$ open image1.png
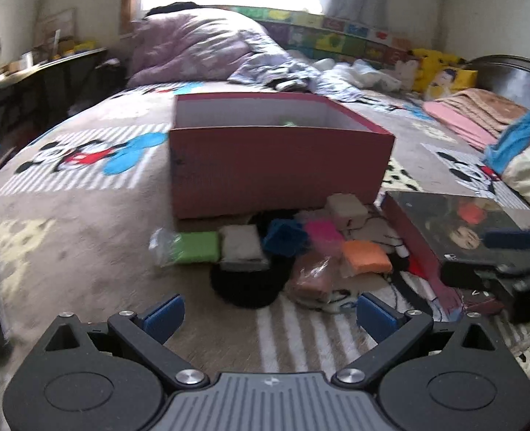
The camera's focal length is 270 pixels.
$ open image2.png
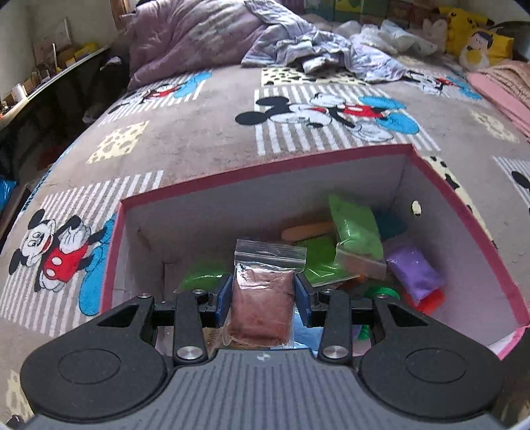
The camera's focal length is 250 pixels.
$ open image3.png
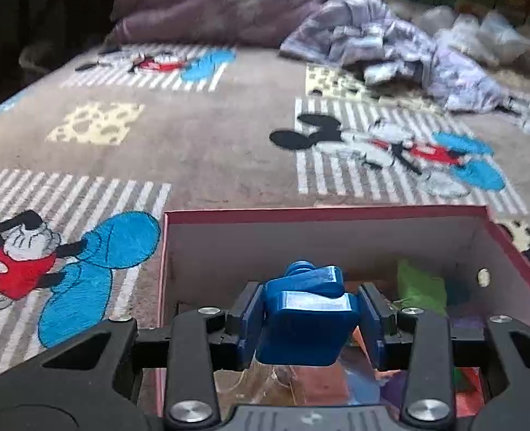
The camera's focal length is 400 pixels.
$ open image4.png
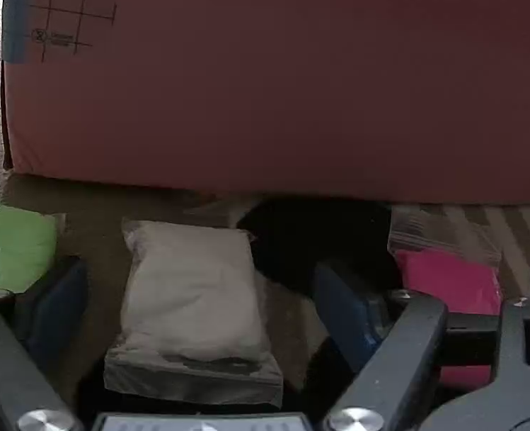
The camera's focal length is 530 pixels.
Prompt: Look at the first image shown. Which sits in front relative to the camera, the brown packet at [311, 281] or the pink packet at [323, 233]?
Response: That would be the brown packet.

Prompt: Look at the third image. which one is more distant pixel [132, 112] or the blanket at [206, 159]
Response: The farther one is pixel [132, 112].

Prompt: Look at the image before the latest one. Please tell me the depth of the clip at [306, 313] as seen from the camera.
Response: Around 5.1 in.

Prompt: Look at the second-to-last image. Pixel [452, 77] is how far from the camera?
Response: 34.0 in, roughly.

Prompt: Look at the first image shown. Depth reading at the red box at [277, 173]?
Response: It's about 12.1 in away.

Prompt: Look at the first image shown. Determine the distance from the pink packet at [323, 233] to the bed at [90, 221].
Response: Estimated: 11.4 in.

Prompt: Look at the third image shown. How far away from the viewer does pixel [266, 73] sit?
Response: Somewhere near 32.1 in.

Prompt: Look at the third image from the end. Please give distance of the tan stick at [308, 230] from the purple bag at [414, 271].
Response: About 4.2 in.

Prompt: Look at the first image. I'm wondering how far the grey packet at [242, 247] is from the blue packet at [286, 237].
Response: My estimate is 1.8 in.

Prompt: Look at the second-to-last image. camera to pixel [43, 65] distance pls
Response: Close to 50.7 in.

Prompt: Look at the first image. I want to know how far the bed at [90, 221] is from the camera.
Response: 11.8 in.

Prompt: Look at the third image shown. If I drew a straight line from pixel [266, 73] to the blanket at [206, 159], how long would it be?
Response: My estimate is 14.0 in.

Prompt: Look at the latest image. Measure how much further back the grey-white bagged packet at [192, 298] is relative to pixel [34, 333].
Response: About 1.6 in.

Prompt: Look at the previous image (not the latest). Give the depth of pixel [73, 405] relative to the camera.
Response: It's about 2.4 in away.

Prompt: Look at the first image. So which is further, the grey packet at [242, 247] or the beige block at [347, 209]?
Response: That would be the beige block.

